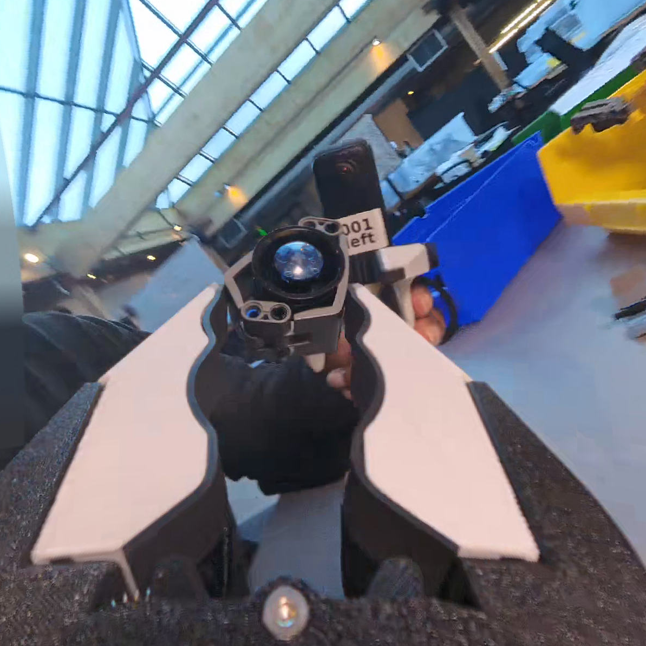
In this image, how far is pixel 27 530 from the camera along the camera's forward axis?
0.060 metres

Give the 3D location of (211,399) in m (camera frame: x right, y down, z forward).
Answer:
(-0.113, 0.077, 0.426)

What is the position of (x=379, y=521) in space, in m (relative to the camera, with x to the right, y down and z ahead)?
(0.009, 0.032, 0.072)

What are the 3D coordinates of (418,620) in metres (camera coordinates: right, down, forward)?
(0.011, 0.035, 0.051)

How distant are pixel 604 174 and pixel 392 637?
0.493 meters

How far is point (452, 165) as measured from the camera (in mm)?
2193

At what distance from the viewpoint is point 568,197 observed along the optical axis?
1.452ft

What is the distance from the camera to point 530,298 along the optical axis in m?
0.437

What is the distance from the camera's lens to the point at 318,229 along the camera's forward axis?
144 millimetres

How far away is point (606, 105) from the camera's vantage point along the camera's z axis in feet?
1.250

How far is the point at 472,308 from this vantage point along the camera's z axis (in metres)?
0.466

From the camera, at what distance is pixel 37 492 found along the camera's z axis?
2.59 inches

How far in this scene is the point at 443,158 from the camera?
284.8 cm
